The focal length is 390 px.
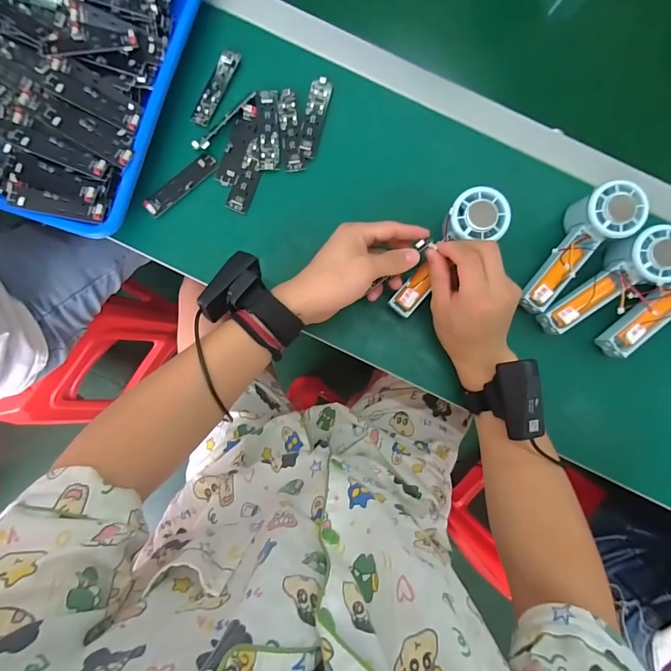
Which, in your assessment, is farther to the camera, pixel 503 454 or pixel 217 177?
pixel 217 177

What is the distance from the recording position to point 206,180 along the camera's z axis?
44.0cm

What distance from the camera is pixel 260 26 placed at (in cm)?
45.6

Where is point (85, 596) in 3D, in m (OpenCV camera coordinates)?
(-0.158, 0.165, 0.249)

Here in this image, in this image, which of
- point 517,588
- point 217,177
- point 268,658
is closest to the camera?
point 268,658

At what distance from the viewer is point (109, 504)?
293 mm

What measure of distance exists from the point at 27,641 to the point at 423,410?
487 millimetres

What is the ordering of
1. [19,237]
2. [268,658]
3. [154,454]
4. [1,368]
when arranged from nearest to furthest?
[268,658]
[154,454]
[1,368]
[19,237]

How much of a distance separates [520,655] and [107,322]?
82.5 centimetres

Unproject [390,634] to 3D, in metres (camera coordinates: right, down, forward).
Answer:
(0.038, 0.202, 0.265)

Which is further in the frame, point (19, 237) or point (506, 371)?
point (19, 237)

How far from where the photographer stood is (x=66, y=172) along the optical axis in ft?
1.319

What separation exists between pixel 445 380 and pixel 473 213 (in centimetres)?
17.7

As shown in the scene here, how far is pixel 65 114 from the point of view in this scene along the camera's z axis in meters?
0.402

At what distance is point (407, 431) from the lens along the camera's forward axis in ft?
1.944

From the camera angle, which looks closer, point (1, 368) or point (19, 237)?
point (1, 368)

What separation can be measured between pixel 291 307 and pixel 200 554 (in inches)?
8.48

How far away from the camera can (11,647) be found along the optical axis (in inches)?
8.04

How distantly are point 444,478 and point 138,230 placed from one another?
528 millimetres

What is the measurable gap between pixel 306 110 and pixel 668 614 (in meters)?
0.816

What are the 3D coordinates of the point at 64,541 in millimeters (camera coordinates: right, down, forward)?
(-177, 135, 259)

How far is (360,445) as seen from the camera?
601 mm

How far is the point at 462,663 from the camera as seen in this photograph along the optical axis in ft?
0.736
